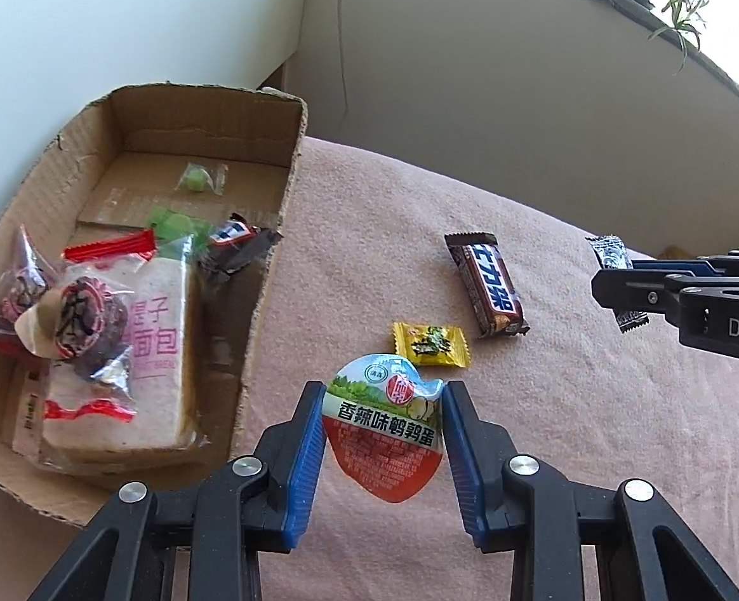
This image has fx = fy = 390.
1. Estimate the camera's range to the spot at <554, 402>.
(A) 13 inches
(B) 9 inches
B
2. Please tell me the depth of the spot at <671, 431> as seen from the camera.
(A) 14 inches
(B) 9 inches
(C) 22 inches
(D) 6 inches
B
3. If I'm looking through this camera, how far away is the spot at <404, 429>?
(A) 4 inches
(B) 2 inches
A
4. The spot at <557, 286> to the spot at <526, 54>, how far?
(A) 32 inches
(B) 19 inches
B
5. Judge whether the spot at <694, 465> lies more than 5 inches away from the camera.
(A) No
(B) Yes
B
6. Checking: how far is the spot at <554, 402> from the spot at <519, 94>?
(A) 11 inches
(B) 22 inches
B
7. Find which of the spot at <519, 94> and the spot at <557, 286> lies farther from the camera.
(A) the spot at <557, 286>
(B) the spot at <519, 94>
B
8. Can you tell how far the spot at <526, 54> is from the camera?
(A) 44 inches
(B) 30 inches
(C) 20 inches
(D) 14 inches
C
